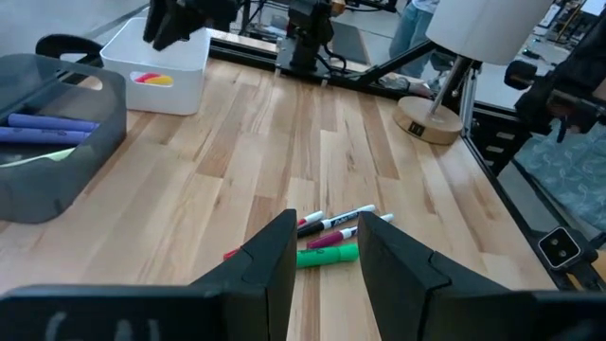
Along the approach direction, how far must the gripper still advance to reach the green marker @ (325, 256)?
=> I'd say 18.8 centimetres.
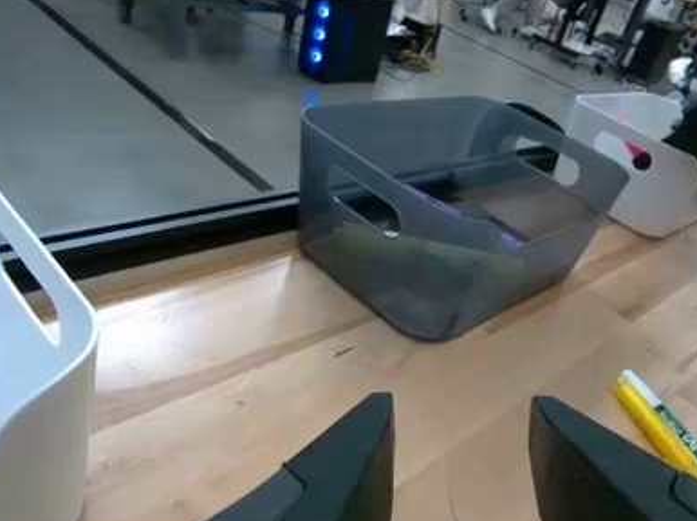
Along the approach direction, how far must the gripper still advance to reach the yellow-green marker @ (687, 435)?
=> I'd say 17.2 centimetres.
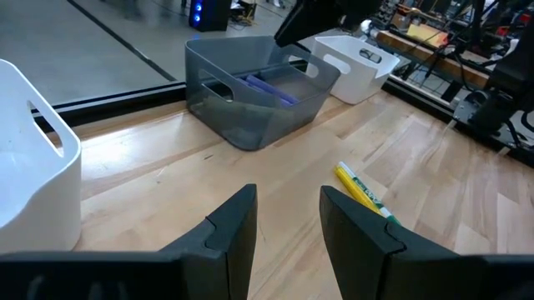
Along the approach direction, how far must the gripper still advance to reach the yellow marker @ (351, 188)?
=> I'd say 18.6 centimetres.
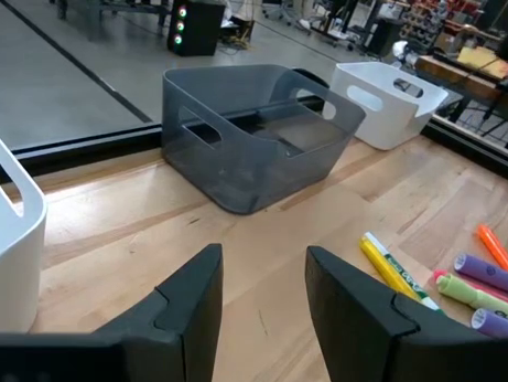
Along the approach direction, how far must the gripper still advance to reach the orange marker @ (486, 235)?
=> I'd say 26.5 centimetres.
